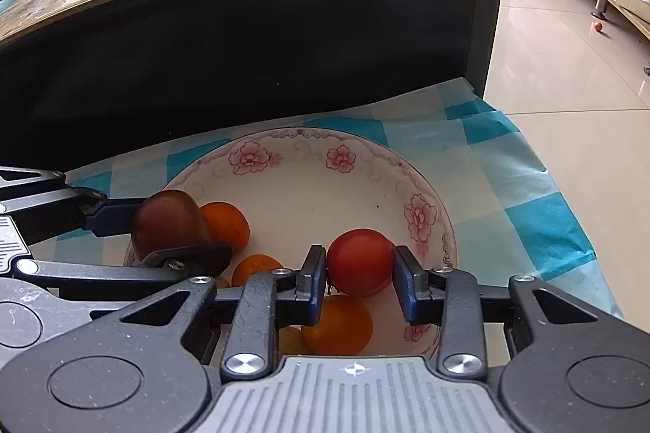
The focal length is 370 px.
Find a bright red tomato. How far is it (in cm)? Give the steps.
Position in the image: (359, 260)
Endpoints: (358, 296), (361, 228)
Apparent size = √((361 − 358)² + (296 − 228)²) = 68 px
Physical size ≈ 2.6 cm
Distance = focal length × physical size ÷ apparent size = 370 × 2.6 ÷ 68 = 14.1 cm
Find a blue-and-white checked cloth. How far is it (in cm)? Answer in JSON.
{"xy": [521, 213], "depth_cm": 21.8}
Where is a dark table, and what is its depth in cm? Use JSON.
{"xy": [255, 23], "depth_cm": 22.7}
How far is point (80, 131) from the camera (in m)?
0.260
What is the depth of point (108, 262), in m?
0.211
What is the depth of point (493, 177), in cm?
23.8
